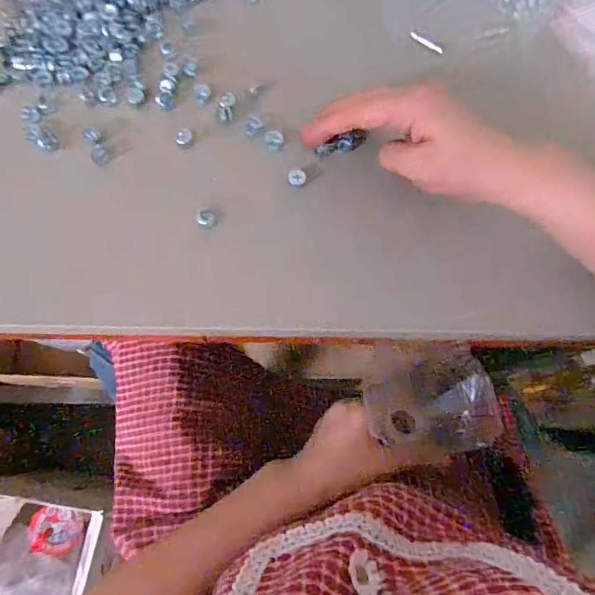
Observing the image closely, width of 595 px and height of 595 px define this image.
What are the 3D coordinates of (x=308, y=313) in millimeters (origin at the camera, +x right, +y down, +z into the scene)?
(8, 14, 411)

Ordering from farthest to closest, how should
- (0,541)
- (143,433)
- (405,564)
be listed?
(0,541) → (143,433) → (405,564)

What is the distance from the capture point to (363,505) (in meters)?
0.313

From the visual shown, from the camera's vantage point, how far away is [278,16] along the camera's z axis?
1.373 feet

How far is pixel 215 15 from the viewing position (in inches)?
16.34

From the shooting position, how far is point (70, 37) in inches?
14.99

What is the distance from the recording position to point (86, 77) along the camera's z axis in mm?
378

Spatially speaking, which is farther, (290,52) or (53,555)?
(53,555)

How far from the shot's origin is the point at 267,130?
0.381 metres

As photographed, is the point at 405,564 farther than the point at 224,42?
No

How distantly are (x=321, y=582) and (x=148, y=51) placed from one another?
424 mm

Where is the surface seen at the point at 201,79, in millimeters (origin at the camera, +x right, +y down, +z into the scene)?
(-84, -187, 388)

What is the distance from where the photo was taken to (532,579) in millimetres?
234

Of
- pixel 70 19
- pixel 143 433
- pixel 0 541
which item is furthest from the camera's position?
pixel 0 541

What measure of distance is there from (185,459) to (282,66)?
38.7cm

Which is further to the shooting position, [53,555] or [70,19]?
[53,555]

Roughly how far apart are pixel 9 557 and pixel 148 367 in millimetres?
562

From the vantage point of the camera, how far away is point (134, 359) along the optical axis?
0.520m

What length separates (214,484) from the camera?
45.0cm

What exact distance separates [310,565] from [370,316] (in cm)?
20.7

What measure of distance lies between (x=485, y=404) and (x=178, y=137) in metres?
0.326

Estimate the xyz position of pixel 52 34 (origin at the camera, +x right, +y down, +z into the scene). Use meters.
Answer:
(-0.212, -0.227, 0.379)

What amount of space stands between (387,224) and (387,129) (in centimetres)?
7.6
